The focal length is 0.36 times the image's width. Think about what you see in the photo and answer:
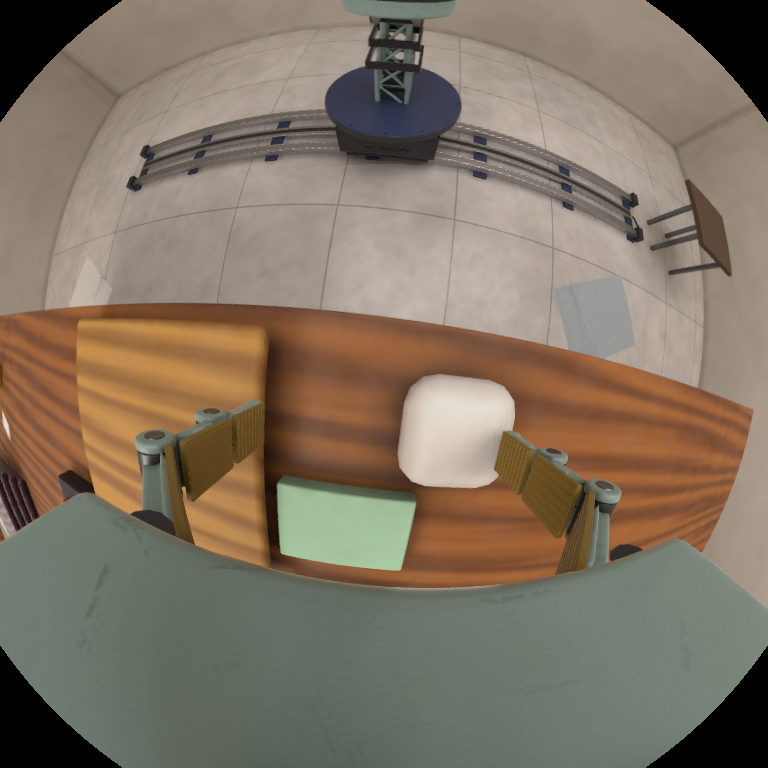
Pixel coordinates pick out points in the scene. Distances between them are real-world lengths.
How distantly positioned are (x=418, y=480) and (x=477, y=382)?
0.313 feet

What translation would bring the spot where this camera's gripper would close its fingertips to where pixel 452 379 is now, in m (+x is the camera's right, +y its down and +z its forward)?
(0.056, -0.043, 0.026)

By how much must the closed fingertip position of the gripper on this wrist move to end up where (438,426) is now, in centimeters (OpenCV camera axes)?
(4.2, -0.7, 1.3)

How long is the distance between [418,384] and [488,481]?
105mm

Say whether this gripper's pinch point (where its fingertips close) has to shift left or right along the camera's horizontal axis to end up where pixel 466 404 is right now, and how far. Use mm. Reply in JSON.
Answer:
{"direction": "right", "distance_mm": 64}

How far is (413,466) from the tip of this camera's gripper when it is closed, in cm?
4.3

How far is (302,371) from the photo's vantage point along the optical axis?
0.257 meters

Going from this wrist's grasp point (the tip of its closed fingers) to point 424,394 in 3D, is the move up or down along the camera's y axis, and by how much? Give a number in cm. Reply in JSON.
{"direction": "up", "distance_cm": 3.2}

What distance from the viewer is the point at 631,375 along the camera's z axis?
0.260m

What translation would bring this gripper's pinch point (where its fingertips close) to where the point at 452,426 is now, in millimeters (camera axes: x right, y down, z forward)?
(53, -7, 13)

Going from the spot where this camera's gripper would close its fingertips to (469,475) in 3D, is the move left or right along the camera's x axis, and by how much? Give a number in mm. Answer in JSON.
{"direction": "right", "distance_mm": 72}

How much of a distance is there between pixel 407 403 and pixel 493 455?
84 millimetres

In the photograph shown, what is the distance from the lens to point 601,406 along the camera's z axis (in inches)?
10.44

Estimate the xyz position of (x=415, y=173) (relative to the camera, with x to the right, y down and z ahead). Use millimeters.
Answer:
(126, -843, 896)

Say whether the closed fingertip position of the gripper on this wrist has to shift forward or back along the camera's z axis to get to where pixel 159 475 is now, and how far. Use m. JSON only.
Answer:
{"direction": "back", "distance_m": 0.114}

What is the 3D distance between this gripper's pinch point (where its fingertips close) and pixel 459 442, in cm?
6.2

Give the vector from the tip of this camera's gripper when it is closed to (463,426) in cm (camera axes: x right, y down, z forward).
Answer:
(6.2, -0.7, 1.3)

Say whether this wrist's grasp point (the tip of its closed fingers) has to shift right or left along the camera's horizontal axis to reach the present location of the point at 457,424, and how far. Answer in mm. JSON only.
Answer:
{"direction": "right", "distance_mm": 57}

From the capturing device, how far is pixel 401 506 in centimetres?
25.4

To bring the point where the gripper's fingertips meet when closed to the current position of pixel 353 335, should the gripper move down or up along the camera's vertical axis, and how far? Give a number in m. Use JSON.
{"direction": "up", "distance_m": 0.084}
